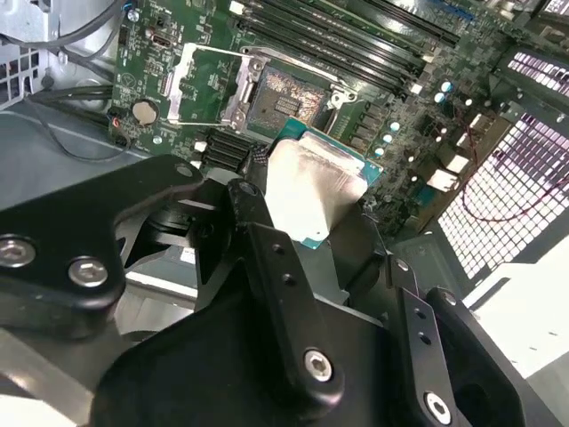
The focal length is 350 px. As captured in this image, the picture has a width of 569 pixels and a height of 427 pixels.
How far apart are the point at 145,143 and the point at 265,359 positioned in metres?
0.303

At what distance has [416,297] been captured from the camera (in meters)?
0.098

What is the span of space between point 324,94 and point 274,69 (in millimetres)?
46

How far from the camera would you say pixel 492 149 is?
282 mm

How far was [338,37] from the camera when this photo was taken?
268 millimetres

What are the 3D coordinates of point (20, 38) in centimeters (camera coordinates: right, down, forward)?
(-15.1, -10.0, 20.1)

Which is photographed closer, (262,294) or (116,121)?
(262,294)

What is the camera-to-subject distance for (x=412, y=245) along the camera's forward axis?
31.5 centimetres

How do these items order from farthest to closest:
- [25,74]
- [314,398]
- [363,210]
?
[25,74]
[363,210]
[314,398]

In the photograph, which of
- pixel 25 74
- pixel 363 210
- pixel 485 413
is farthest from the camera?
pixel 25 74

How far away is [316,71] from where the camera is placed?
11.15 inches

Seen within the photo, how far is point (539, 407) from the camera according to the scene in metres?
0.082

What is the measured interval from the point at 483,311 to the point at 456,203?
0.099 meters

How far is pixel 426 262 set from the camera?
0.295 meters

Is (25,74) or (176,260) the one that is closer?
(176,260)

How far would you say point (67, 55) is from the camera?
0.294 metres

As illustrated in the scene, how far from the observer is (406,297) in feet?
0.316

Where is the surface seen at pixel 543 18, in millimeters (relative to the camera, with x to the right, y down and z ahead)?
(164, -122, 220)

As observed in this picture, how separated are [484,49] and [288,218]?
23.3 cm

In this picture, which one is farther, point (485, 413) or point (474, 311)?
point (474, 311)

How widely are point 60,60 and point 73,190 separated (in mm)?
289

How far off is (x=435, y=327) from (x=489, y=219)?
0.687 feet

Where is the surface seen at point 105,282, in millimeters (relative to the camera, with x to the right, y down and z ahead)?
(-31, 12, 60)
